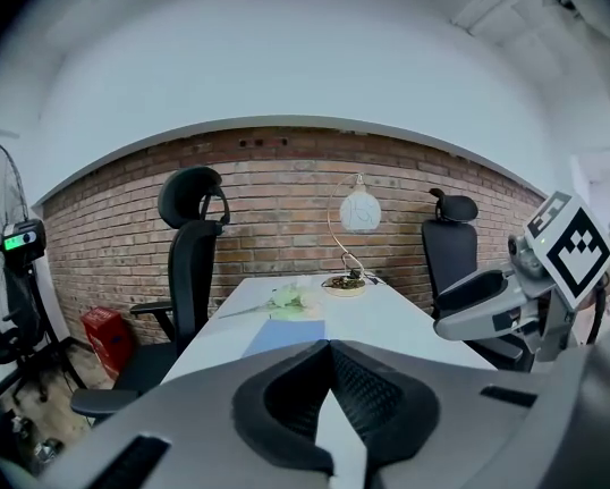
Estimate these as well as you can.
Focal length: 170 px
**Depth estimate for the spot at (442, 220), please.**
approximately 66 centimetres

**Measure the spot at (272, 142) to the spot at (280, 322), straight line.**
approximately 76 centimetres

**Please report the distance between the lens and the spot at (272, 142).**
approximately 75 centimetres

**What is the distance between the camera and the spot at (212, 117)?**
approximately 59 centimetres

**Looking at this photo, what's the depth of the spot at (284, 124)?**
approximately 67 centimetres

